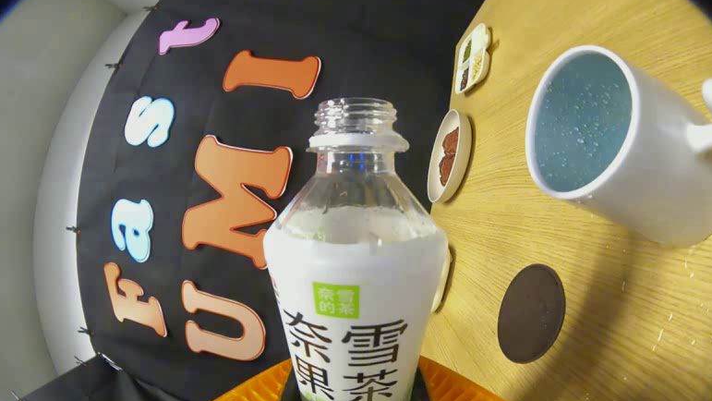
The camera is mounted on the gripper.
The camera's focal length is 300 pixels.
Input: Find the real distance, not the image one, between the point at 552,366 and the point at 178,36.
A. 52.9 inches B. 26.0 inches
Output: A
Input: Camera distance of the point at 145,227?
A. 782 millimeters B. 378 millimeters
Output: A
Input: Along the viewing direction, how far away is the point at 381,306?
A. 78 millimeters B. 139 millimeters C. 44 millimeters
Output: A
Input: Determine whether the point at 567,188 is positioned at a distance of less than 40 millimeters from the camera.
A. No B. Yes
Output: A
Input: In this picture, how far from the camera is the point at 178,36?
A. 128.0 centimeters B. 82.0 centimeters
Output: B
